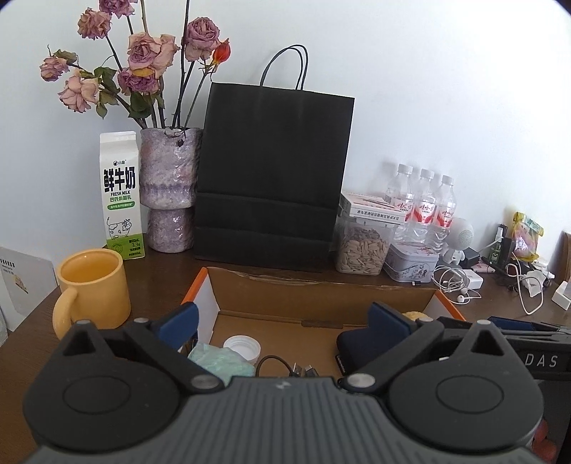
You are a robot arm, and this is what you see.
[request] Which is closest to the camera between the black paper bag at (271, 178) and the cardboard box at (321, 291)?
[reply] cardboard box
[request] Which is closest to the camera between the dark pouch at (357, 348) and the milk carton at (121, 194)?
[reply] dark pouch
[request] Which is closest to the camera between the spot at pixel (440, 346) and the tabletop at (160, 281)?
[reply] spot at pixel (440, 346)
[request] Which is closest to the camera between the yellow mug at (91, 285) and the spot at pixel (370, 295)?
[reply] yellow mug at (91, 285)
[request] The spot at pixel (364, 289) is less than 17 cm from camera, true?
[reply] No
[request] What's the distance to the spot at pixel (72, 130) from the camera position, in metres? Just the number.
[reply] 0.481
